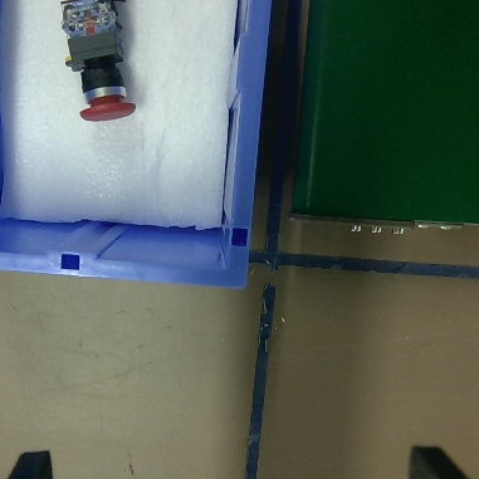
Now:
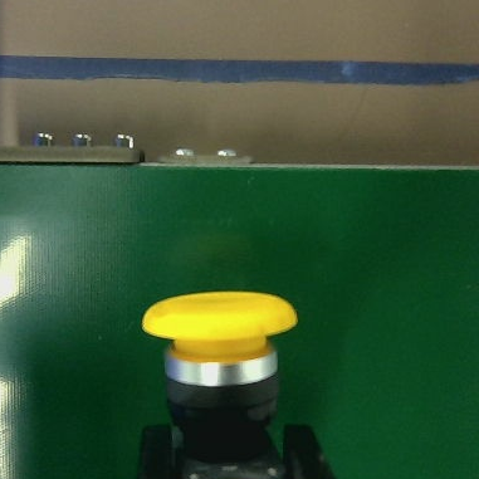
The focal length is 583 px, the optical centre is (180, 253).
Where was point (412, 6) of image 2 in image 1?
out of view
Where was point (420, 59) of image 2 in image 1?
out of view
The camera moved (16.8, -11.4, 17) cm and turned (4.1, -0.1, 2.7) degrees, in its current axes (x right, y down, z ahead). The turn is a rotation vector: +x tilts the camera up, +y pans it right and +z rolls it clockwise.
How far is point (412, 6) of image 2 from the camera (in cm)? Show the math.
In image 1: out of view, so can't triangulate
Depth by eye ~ 25.9 cm
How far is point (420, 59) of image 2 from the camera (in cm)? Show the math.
In image 1: out of view, so can't triangulate
Depth by eye ~ 26.1 cm
